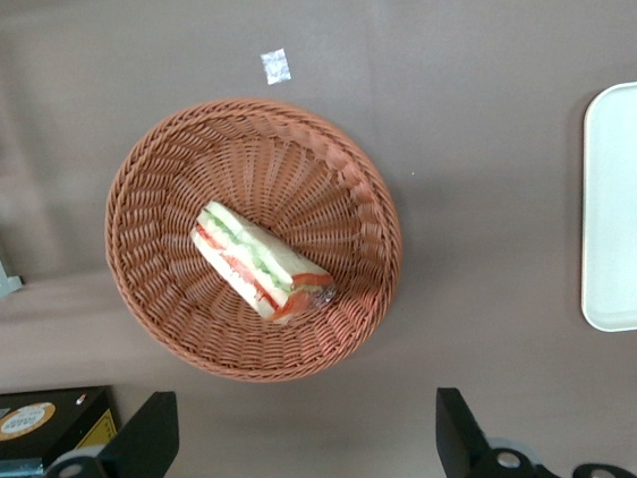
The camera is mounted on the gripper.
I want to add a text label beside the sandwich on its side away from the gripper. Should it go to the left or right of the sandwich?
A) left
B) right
A)
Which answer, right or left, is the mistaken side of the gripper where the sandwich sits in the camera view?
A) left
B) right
B)
